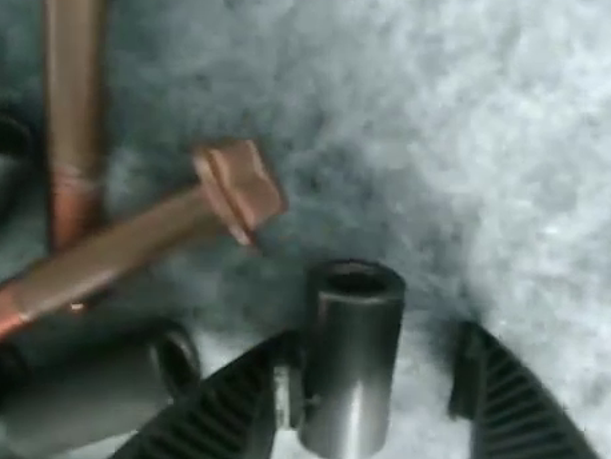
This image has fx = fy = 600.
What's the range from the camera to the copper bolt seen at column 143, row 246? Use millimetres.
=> Somewhere near 104 millimetres.
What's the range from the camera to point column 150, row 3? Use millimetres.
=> Somewhere near 100 millimetres.
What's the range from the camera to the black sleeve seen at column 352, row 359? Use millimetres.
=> Somewhere near 107 millimetres.
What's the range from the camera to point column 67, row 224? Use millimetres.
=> Somewhere near 111 millimetres.
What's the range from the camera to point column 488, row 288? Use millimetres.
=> Somewhere near 112 millimetres.
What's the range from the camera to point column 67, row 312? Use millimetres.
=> Somewhere near 124 millimetres.
